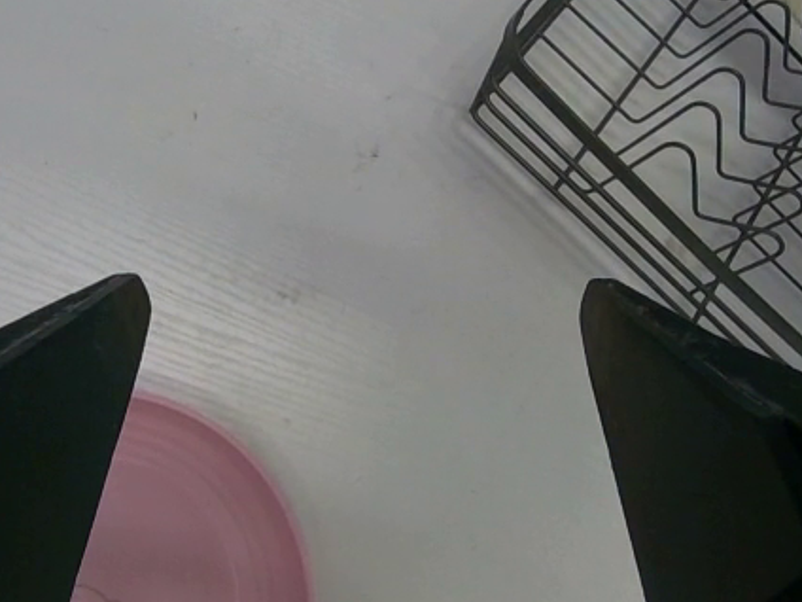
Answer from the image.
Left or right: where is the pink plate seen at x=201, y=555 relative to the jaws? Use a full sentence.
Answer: To bring the tool in line with the pink plate seen at x=201, y=555, nudge it left.
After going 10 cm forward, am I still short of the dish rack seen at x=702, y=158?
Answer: yep
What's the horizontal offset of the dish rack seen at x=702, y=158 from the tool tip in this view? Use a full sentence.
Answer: Seen from the wrist camera, the dish rack seen at x=702, y=158 is offset from the fingertips by 19.5 cm to the right.
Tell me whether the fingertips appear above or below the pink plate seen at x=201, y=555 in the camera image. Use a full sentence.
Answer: In the camera image, the fingertips are above the pink plate seen at x=201, y=555.
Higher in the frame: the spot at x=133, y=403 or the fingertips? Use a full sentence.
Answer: In the frame, the fingertips appear higher than the spot at x=133, y=403.
